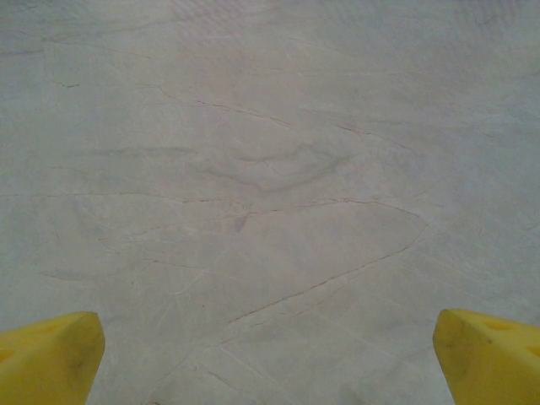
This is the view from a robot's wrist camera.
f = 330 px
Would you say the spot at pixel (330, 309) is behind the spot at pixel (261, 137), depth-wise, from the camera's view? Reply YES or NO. NO
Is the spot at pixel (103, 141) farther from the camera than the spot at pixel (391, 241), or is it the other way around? The spot at pixel (103, 141)
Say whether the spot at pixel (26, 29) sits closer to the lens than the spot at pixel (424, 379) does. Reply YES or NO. NO
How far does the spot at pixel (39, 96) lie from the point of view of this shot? 0.239 meters
